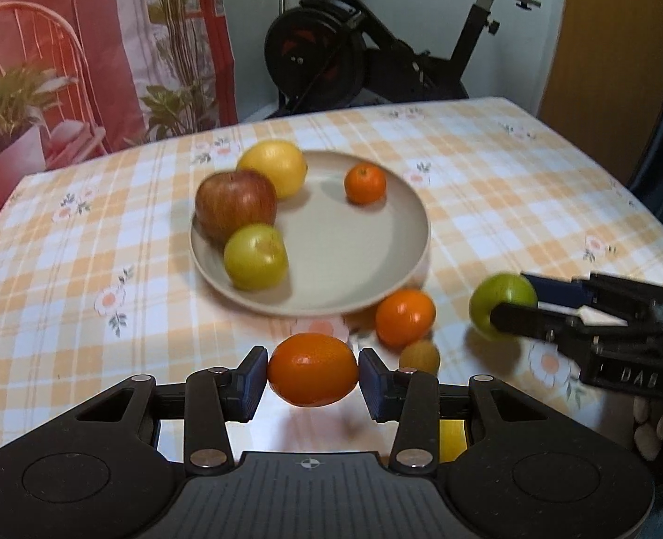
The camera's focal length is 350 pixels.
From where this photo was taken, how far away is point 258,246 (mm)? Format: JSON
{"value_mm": 233}
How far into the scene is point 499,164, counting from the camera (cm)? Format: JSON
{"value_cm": 39.4}
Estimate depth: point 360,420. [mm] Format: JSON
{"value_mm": 201}
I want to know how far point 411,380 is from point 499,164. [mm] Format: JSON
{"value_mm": 387}
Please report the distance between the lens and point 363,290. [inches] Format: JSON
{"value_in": 10.2}
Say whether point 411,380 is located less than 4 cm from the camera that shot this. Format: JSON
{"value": false}
